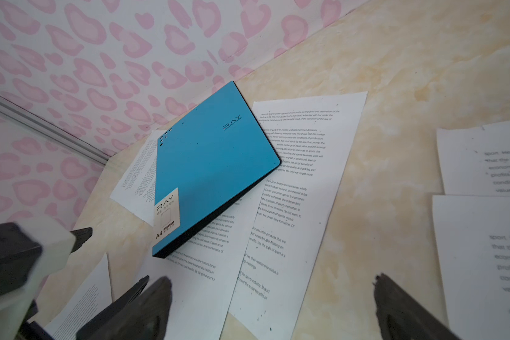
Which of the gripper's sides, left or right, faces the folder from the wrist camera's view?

Left

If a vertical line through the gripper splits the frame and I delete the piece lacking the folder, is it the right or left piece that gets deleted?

Right

